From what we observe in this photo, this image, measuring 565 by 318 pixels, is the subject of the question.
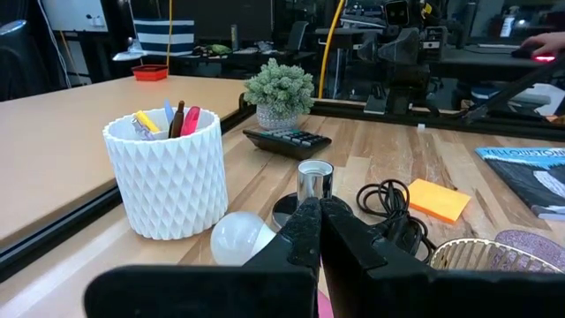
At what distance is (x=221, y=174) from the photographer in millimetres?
329

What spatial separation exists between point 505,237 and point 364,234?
0.284 meters

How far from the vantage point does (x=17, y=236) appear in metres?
0.331

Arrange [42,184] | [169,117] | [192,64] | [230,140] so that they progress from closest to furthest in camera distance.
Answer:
1. [169,117]
2. [42,184]
3. [230,140]
4. [192,64]

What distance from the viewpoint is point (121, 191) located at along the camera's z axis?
0.302 meters

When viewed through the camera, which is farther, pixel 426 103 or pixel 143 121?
pixel 426 103

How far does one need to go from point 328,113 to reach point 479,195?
0.419 m

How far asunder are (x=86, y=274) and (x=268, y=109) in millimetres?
419

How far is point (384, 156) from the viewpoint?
1.735 ft

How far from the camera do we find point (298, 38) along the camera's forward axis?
9.121 feet

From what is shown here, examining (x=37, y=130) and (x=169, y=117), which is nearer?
(x=169, y=117)

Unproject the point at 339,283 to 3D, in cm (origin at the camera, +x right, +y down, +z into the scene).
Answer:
(1.4, 3.3, 7.6)

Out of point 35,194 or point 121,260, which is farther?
point 35,194

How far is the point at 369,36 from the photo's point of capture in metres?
0.547

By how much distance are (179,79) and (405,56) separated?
3.406ft

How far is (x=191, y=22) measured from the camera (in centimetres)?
236.4

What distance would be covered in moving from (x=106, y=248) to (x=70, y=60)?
4887 mm

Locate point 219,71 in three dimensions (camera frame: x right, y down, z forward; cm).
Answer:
(-56.1, -76.9, 243.8)

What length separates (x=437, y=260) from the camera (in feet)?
0.882

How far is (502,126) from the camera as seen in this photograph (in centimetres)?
64.5

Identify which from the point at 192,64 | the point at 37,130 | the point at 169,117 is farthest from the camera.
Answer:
the point at 192,64

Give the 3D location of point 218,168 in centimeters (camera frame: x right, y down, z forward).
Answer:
(-7.5, 0.7, 32.2)

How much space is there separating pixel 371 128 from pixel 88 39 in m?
4.494
